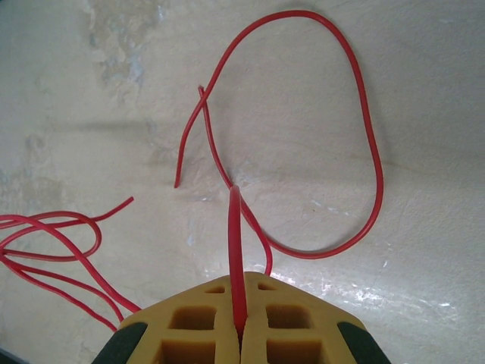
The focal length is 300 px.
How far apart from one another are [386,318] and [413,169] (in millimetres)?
82

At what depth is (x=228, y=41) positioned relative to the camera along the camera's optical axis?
0.185 m

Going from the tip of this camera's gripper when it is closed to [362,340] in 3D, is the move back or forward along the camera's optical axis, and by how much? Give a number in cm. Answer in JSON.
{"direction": "back", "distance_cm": 3.6}

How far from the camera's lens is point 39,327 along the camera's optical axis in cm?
32.5

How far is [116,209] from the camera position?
0.247 m

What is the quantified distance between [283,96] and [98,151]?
16.6 cm

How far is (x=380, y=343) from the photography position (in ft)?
0.539

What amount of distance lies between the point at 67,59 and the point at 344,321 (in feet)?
0.954

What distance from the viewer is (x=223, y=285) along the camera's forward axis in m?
0.083

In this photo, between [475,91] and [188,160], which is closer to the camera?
[475,91]

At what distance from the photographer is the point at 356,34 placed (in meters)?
0.153

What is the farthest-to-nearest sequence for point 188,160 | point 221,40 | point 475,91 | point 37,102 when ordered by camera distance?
1. point 37,102
2. point 188,160
3. point 221,40
4. point 475,91

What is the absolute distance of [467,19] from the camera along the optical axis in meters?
0.132

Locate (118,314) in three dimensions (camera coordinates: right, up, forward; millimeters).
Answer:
(-106, -116, 256)

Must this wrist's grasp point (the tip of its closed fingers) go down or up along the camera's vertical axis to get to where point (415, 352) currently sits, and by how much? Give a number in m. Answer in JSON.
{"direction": "down", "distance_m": 0.058}

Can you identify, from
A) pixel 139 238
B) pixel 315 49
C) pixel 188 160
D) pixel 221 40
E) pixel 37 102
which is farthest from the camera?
pixel 37 102

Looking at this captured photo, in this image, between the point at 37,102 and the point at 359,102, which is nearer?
the point at 359,102

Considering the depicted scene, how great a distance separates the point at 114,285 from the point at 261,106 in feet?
0.657

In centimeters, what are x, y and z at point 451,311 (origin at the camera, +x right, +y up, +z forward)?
(10.5, -6.5, 14.7)

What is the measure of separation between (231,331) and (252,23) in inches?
6.71

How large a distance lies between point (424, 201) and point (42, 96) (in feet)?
1.044

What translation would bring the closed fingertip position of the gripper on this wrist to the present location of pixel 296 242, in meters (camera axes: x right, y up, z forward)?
(0.033, -0.004, 0.086)

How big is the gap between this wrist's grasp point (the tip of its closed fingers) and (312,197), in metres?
0.092

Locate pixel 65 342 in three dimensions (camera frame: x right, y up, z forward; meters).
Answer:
(-0.181, -0.167, 0.306)

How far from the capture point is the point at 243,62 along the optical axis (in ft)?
0.599

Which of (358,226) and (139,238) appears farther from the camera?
(139,238)

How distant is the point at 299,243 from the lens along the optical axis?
17.9 cm
